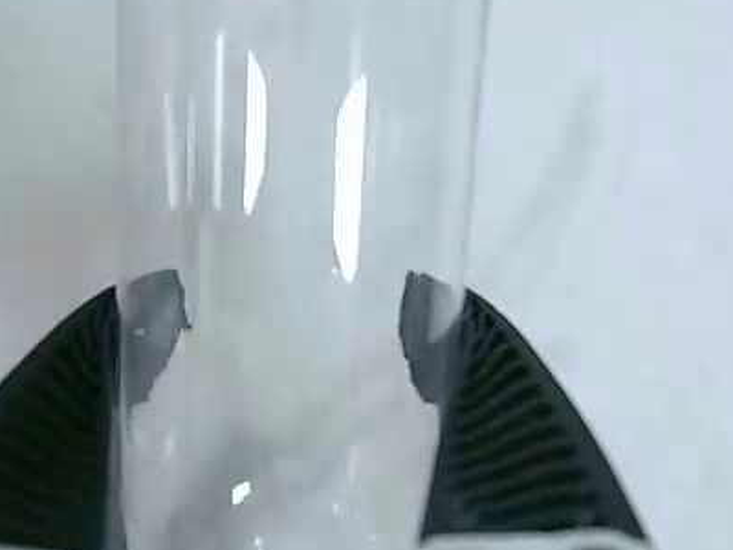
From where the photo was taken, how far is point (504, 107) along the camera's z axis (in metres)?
0.179

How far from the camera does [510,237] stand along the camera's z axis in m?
0.182

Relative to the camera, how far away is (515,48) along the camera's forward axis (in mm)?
178

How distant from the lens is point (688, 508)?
18.9cm

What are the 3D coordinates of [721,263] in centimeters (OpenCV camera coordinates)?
(7.6, -0.3, 18.4)

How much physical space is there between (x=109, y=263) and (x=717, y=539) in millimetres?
145

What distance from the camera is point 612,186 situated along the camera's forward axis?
18.2 centimetres

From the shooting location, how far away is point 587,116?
180 millimetres

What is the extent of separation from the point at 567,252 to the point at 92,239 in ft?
0.339

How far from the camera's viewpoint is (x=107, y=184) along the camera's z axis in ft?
0.579

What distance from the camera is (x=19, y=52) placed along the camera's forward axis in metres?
0.174

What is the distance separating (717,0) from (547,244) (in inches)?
2.49

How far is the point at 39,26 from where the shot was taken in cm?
17.4

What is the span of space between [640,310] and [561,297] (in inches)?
0.67

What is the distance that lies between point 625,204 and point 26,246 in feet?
0.429

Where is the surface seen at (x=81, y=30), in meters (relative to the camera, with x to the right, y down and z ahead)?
(-0.062, -0.053, 0.174)

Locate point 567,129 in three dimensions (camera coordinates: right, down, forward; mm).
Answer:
(43, -32, 180)
